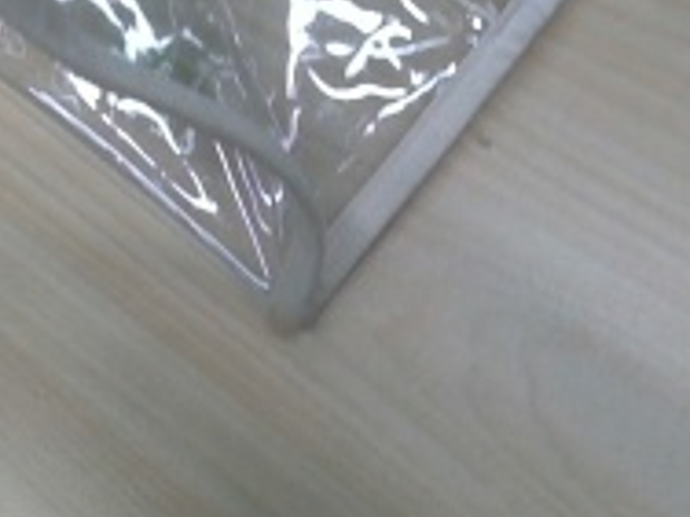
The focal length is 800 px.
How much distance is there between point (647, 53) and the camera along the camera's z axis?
220mm

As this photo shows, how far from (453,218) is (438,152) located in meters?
0.018

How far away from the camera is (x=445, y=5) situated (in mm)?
219

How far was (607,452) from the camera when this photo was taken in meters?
0.181

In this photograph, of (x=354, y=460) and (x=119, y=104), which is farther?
(x=119, y=104)

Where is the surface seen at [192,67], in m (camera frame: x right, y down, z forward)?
(-0.040, -0.051, 0.207)

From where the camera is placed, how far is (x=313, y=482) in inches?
6.82

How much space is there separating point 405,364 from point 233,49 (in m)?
0.094

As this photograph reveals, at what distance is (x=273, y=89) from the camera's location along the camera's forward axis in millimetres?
206

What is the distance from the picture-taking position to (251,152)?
20.0 centimetres

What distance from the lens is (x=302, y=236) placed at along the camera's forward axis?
0.632ft

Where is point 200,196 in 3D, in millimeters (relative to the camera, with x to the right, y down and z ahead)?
(-36, -15, 195)

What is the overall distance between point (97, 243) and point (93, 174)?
0.75 inches

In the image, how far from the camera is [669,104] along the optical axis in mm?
214

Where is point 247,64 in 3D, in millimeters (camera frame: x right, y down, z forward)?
(-26, -52, 208)

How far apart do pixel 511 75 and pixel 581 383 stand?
0.082 metres

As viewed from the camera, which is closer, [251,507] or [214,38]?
[251,507]

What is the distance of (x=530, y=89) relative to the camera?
0.698ft

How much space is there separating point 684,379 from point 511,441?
0.043 metres

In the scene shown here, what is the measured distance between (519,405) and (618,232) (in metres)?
0.051

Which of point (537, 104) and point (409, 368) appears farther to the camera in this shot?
point (537, 104)
